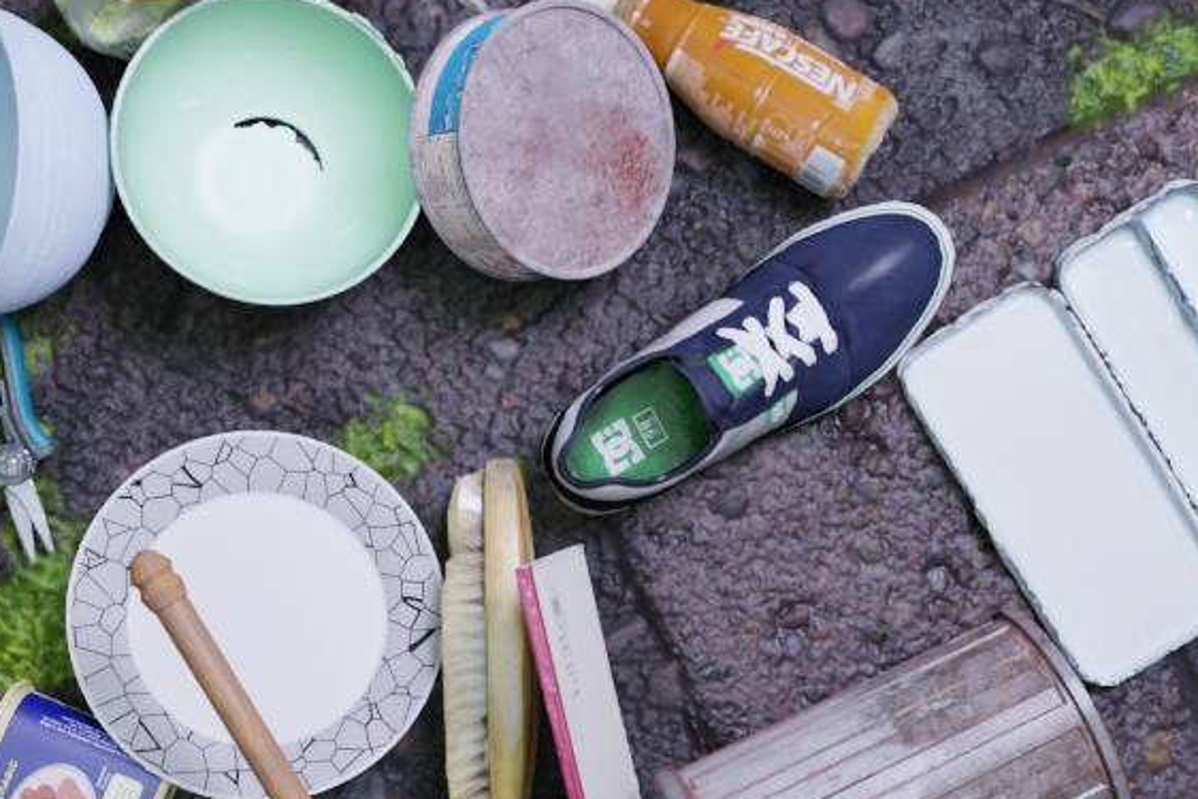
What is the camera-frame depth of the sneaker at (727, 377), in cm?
96.7
